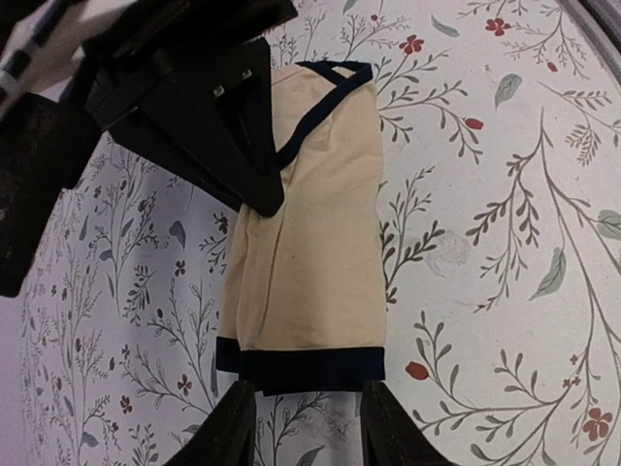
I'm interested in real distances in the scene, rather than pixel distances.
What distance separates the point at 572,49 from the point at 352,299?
0.206 meters

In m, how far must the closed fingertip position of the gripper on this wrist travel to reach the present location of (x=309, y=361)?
0.038

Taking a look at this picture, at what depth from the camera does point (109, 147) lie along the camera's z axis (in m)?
0.348

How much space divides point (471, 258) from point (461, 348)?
0.139ft

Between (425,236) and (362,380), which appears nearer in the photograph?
(362,380)

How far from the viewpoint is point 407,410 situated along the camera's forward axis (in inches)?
5.34

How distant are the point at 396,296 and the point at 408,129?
9.4cm

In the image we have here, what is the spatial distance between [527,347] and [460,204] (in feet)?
0.252

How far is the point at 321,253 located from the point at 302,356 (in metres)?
0.046

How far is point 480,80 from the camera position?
0.165 metres

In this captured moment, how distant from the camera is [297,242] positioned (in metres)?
0.148

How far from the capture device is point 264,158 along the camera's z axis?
5.80 inches

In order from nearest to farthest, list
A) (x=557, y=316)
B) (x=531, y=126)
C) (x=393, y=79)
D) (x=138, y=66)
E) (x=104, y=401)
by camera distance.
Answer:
(x=138, y=66)
(x=557, y=316)
(x=531, y=126)
(x=393, y=79)
(x=104, y=401)

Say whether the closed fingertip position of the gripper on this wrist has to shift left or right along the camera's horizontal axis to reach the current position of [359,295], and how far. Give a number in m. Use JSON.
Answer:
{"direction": "right", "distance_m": 0.023}

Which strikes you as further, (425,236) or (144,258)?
(144,258)

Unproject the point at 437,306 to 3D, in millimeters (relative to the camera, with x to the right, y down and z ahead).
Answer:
(61, 37, 145)

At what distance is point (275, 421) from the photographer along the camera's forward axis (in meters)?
0.162

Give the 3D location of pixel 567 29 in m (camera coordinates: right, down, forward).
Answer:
(0.172, -0.132, 0.144)

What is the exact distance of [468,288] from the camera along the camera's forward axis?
14.1cm

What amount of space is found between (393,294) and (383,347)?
27 mm

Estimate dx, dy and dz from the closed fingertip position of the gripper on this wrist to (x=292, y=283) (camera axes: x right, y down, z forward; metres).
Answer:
(-0.007, -0.028, 0.048)

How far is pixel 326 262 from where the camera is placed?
145 mm

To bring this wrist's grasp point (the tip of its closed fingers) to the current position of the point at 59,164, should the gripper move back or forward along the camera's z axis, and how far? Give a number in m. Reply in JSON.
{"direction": "back", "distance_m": 0.030}

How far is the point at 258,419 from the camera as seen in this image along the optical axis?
16.6 cm

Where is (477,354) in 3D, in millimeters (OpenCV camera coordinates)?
(77, 57, 129)

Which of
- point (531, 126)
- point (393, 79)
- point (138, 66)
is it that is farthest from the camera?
point (393, 79)

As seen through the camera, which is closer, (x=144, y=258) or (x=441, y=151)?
(x=441, y=151)
